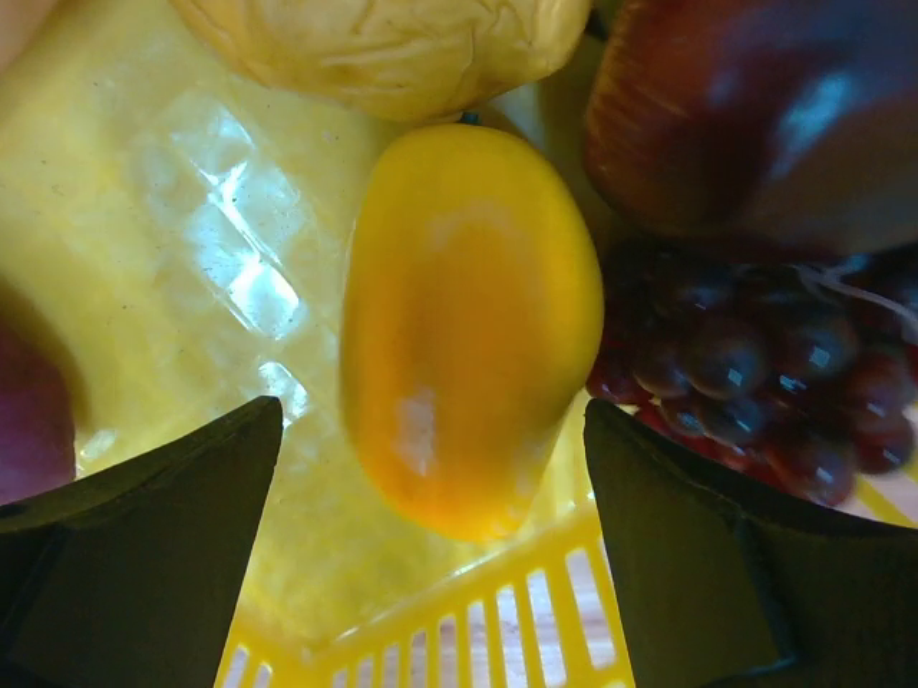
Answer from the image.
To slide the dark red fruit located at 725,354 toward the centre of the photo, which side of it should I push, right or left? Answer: right
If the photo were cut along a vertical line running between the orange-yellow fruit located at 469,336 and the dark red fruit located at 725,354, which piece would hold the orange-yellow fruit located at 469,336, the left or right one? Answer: left
